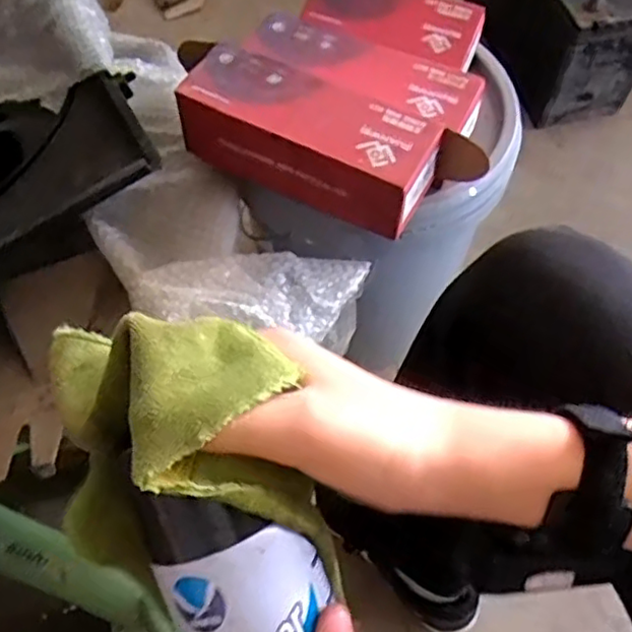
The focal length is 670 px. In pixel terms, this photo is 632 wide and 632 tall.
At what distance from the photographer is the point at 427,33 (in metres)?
0.644

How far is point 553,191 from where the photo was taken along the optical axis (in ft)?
3.454

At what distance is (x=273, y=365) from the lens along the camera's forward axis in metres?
0.259

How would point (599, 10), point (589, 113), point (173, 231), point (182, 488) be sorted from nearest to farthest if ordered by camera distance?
1. point (182, 488)
2. point (173, 231)
3. point (599, 10)
4. point (589, 113)

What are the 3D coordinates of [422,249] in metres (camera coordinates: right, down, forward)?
(0.104, -0.065, 0.656)

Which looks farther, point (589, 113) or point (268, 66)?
point (589, 113)

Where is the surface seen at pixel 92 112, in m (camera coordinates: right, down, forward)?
(-0.218, -0.199, 0.655)

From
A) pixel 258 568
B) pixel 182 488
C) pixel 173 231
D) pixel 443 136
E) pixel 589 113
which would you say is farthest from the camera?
pixel 589 113

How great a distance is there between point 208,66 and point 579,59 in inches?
25.71

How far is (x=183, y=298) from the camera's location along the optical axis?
52.3 cm

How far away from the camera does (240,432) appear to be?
239 mm

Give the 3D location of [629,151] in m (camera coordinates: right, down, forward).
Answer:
(0.515, -0.270, 1.099)

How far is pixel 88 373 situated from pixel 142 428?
0.236ft

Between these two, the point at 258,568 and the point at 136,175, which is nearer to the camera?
the point at 258,568

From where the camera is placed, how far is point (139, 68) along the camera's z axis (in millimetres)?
698

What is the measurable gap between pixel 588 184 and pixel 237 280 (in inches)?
28.71

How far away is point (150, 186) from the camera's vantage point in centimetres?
65.5

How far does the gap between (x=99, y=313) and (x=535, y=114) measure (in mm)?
813

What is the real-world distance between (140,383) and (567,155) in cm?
101.3

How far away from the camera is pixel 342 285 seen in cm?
64.1

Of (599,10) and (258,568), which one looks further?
(599,10)

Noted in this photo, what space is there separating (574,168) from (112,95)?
75.4 cm

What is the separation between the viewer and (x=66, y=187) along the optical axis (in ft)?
2.049
